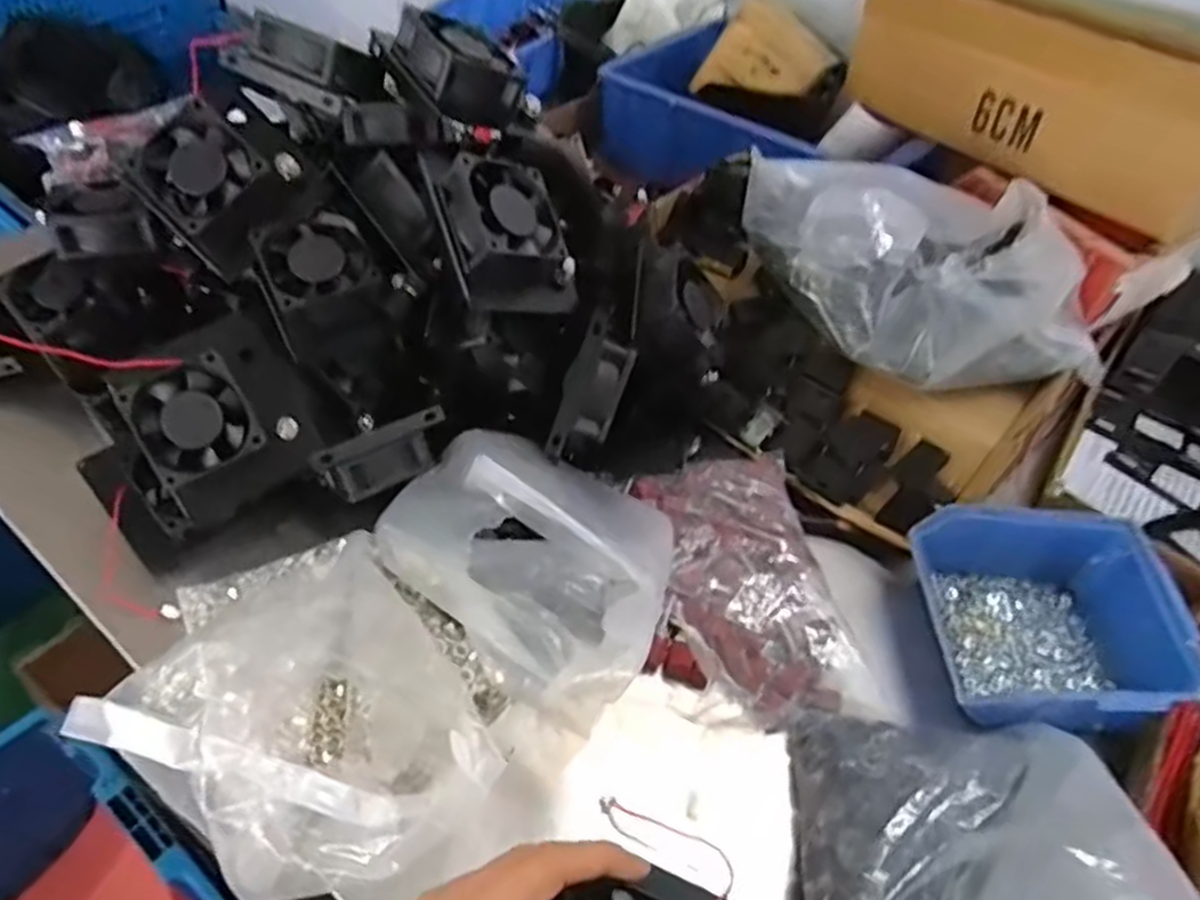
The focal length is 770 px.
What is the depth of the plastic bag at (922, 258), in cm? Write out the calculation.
Opposite edges: (749, 247), (1085, 269)
Actual size ≈ 21.8 cm
Size in the image = √((1085 - 749)² + (269 - 247)²) = 337 px
Distance from the camera = focal length · actual size / size in the image = 770 · 21.8 / 337 = 49.8 cm
